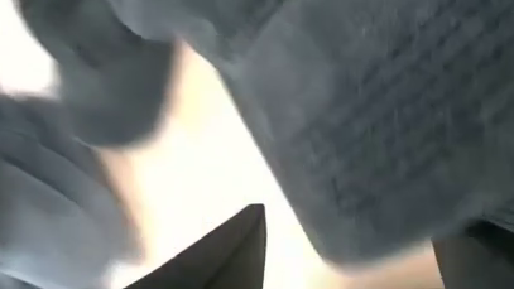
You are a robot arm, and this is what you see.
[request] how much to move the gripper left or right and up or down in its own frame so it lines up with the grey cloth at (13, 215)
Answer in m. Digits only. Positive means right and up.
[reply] (-0.266, -0.121)
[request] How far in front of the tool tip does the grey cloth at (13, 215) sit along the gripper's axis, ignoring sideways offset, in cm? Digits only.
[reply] 21.3
